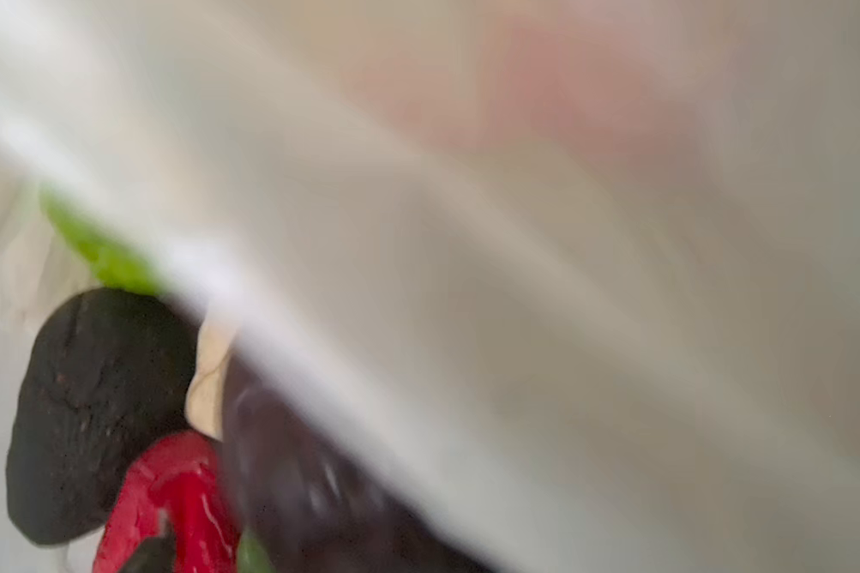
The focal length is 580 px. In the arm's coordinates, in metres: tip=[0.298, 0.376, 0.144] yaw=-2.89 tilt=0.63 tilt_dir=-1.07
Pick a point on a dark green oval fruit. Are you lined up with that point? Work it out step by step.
Dark green oval fruit: pixel (111, 358)
Where the gripper would land if it went straight down: (408, 415)
Error right in the image ~ -0.096 m
Error up in the image ~ 0.021 m
Image right, in the arm's axes = (cos(yaw), sin(yaw)) = (cos(-2.89), sin(-2.89)) = (-0.969, -0.249)
Image up, in the arm's axes = (-sin(yaw), cos(yaw)) = (0.249, -0.969)
Move = error right * image right + error up * image up = -0.096 * (-0.969, -0.249) + 0.021 * (0.249, -0.969) = (0.098, 0.004) m
Goal = tip + move = (0.298, 0.376) + (0.098, 0.004) = (0.396, 0.380) m
Distance to move = sqrt(0.098**2 + 0.004**2) = 0.098 m
Lined up (within 0.02 m)? 0.098 >= 0.02, so no
